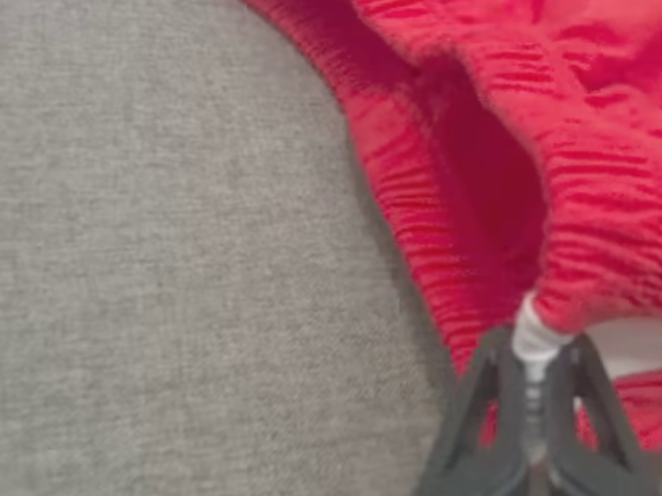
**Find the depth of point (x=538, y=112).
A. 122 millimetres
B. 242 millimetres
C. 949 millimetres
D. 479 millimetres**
A

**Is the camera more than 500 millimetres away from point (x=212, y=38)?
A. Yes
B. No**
B

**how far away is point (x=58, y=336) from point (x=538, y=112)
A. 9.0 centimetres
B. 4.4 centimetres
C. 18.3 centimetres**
A

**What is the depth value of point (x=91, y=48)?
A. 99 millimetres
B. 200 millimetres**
B

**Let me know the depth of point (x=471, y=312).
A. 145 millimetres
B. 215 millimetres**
A

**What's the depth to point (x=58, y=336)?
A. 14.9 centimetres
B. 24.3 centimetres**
A

